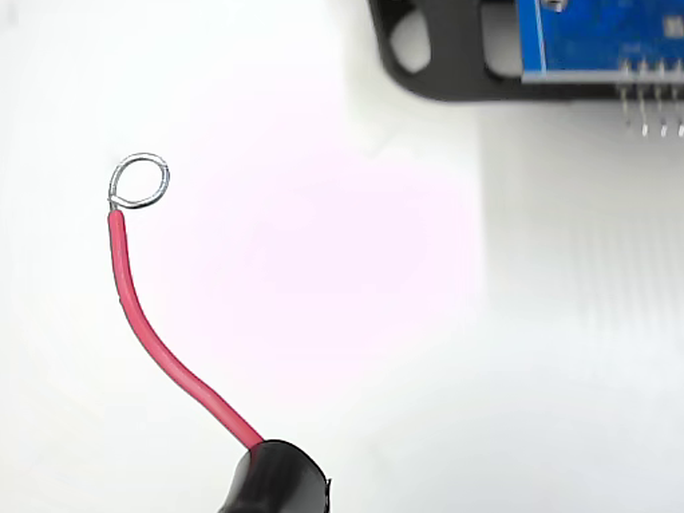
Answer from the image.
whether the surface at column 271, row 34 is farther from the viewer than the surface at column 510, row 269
Yes
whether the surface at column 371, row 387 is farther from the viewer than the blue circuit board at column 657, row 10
Yes
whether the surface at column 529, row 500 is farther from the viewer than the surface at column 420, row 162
No
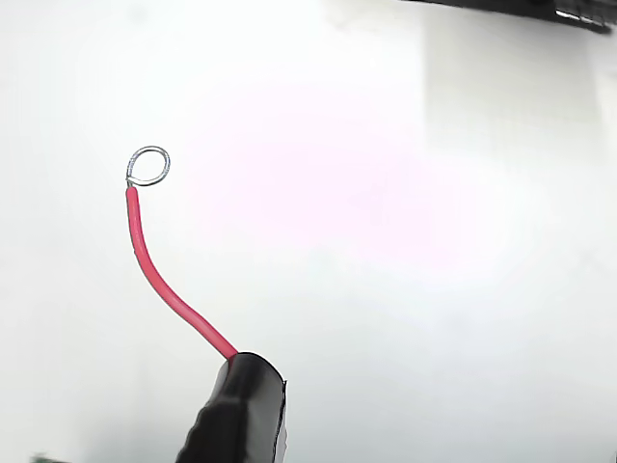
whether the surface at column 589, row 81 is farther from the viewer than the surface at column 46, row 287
Yes
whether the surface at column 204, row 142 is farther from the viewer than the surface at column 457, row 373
Yes
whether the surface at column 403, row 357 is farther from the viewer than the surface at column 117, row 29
No
